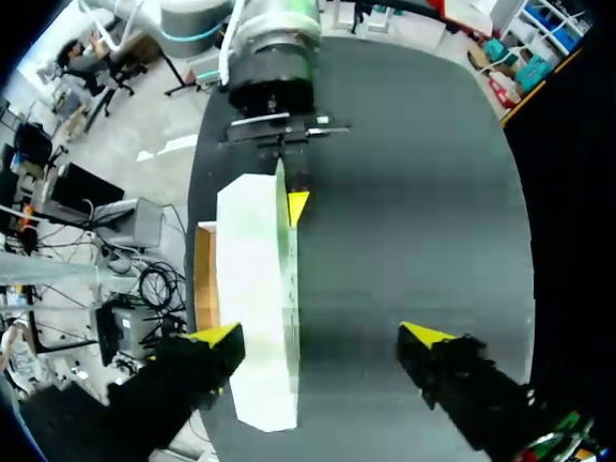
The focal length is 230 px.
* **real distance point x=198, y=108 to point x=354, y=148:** 59.4 inches
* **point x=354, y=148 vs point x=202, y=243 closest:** point x=202, y=243
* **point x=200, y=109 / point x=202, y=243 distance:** 58.4 inches
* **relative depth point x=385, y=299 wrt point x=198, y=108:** -39.8 inches
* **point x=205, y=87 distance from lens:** 52.9 inches
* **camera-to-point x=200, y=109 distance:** 51.7 inches
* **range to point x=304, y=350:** 11.6 inches
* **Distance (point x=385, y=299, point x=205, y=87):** 72.6 inches
